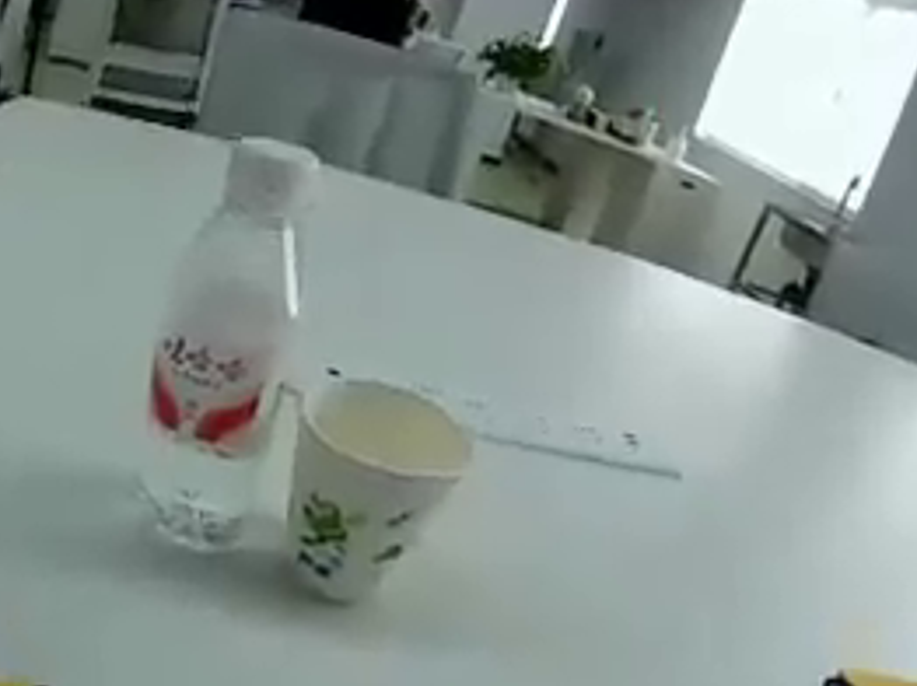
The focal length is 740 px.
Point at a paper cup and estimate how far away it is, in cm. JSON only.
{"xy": [355, 505], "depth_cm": 28.1}
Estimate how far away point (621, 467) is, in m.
0.507
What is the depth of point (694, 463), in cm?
54.9
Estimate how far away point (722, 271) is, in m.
3.522
